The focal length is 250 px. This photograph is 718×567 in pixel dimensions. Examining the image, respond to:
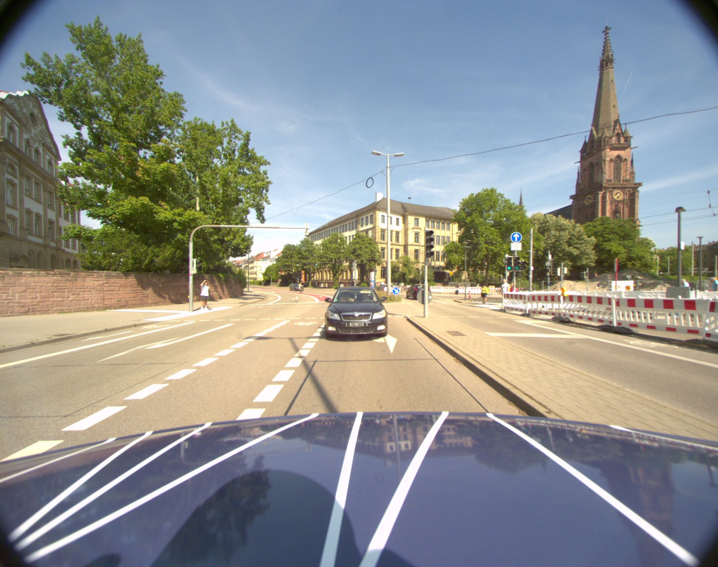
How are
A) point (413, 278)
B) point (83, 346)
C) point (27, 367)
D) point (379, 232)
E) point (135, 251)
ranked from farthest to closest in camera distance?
1. point (379, 232)
2. point (413, 278)
3. point (135, 251)
4. point (83, 346)
5. point (27, 367)

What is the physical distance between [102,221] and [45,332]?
490 inches

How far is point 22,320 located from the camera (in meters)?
11.5

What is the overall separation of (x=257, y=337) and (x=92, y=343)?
512cm

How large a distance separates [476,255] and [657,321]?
39.3 m

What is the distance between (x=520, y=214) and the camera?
45818 millimetres

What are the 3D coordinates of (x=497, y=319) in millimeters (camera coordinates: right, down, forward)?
(6351, 1529, 11683)

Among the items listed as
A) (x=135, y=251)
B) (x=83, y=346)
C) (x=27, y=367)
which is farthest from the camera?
(x=135, y=251)

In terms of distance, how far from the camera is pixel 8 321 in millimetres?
11188

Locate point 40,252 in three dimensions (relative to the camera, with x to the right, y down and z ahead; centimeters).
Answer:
(-3895, -405, 3065)

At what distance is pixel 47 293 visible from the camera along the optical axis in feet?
41.9

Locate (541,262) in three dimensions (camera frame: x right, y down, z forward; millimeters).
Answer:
(37934, -4974, 52896)

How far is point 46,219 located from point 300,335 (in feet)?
152

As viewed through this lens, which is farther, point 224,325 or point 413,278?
point 413,278

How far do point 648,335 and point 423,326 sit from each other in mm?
7526

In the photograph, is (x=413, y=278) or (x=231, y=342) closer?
(x=231, y=342)

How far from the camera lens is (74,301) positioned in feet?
44.9

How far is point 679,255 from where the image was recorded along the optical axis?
10704mm

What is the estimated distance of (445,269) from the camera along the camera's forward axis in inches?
2274

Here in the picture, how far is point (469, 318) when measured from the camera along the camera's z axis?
38.9 feet

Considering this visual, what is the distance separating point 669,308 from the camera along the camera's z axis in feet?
22.0

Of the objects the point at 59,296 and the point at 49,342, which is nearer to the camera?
the point at 49,342

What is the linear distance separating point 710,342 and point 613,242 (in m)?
75.7
